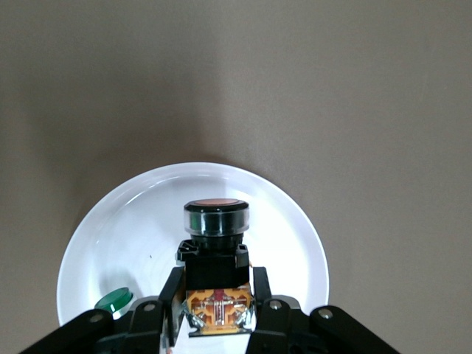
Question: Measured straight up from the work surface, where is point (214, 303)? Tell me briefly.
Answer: It's 7.0 centimetres up.

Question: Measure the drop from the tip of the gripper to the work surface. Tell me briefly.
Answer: The drop is 4.8 centimetres.

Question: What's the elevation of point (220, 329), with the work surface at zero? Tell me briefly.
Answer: Its height is 7.2 centimetres.

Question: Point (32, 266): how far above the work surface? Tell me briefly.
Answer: It's 0.0 centimetres up.

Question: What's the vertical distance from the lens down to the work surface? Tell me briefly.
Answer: It's 20.5 centimetres up.

